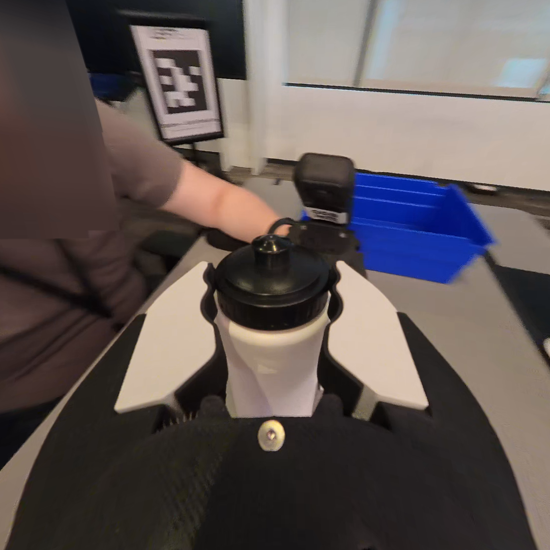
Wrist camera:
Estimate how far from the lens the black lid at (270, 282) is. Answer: 11.3 cm
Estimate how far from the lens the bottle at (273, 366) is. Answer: 12.9 cm
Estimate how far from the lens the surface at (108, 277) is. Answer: 39.9 cm
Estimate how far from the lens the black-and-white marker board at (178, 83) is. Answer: 71.7 cm
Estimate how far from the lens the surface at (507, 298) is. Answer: 39.0 cm
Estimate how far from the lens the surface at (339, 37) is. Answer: 205.7 cm
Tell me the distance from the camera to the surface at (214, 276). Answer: 12.6 cm
